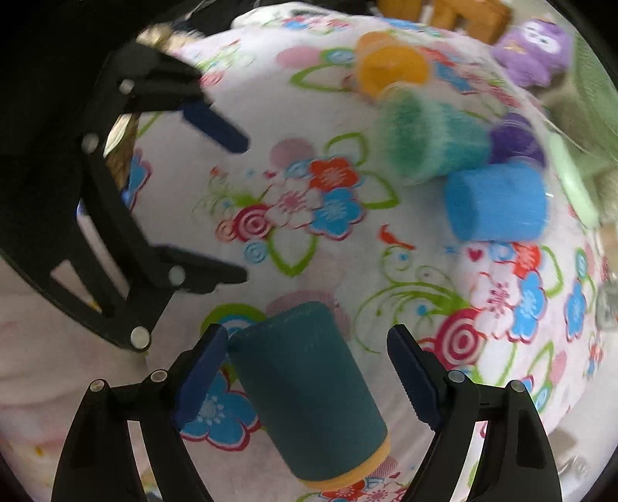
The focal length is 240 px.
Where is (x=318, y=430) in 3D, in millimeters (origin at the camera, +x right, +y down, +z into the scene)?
(6, 84, 98)

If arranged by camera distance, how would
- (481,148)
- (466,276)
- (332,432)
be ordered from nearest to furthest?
1. (332,432)
2. (481,148)
3. (466,276)

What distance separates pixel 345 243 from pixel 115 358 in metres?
0.235

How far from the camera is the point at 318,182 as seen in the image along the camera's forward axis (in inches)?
6.91

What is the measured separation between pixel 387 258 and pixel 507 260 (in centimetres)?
12.9

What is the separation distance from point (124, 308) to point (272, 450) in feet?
0.536

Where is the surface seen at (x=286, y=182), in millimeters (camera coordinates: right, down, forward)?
(-16, -63, 176)

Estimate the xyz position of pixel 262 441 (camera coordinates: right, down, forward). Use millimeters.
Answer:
(-35, 140, 147)

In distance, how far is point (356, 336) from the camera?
0.159 m

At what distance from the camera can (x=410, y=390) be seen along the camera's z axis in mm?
82

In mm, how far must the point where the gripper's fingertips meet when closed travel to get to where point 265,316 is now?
44

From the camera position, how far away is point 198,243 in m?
0.170

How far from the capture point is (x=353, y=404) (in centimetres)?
10.7

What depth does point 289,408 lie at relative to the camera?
103 mm

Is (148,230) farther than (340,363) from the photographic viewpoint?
Yes

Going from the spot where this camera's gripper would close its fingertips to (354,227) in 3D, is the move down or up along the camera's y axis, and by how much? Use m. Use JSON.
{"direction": "up", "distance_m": 0.064}

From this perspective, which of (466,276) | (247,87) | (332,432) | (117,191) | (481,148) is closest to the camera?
(117,191)

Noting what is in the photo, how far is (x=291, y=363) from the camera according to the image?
108mm

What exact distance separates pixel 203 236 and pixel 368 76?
20.1 cm

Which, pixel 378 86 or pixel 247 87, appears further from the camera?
pixel 247 87

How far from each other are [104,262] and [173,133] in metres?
0.144

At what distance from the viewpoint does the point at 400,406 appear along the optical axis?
149 millimetres

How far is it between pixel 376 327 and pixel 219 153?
0.624 ft

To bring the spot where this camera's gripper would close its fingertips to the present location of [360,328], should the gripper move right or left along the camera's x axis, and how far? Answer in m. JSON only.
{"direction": "right", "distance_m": 0.036}

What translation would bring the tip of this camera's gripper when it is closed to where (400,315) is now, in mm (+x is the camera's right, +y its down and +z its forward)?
(67, 1, 31)

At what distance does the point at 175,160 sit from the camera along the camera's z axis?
18.3 cm
